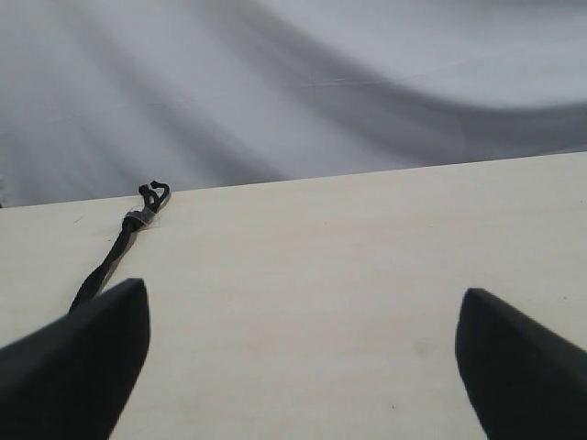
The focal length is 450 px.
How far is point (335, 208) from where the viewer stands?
2.047ft

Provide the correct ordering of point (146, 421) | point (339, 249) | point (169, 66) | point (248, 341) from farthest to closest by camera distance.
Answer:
point (169, 66) → point (339, 249) → point (248, 341) → point (146, 421)

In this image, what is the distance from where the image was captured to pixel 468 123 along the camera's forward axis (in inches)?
38.04

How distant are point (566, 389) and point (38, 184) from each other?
1.264 meters

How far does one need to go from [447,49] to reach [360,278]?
25.02 inches

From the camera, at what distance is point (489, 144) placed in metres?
0.983

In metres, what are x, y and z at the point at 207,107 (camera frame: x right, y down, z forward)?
(-0.194, -0.214, 1.030)

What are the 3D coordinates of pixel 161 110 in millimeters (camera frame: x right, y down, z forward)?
(-299, -208, 1036)

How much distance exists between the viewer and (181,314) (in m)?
0.459

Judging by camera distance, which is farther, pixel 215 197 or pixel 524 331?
pixel 215 197

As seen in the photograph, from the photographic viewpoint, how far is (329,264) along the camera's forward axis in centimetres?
50.3

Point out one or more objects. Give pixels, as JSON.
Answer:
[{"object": "cord", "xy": [117, 252]}]

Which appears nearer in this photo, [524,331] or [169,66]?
[524,331]

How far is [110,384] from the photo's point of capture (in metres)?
0.086

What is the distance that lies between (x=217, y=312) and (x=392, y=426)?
20.4cm

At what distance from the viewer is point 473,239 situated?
1.672 feet

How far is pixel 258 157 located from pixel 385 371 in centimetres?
77.2

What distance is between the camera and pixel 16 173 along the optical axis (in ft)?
3.697
